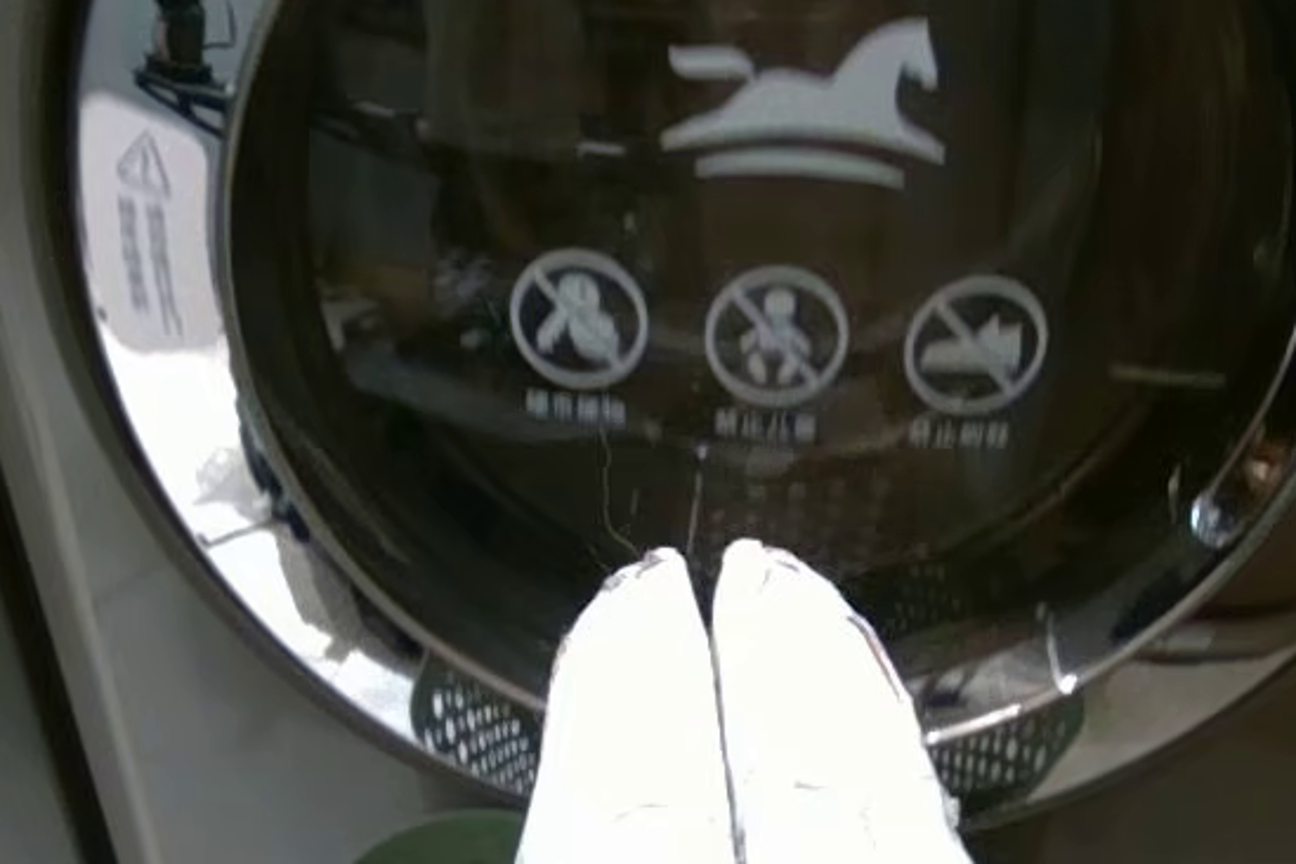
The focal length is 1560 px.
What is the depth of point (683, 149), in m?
0.539
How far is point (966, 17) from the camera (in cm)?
50.6
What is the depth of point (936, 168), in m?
0.539
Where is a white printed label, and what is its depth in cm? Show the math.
Location: (138, 152)
Endpoints: (137, 108), (157, 350)
Size in pixels = sqrt((157 - 137)**2 + (350 - 108)**2) = 243 px
True size ~ 9.1 cm
Distance from the camera = focal length * true size / size in pixels = 1560 * 9.1 / 243 = 58.4 cm
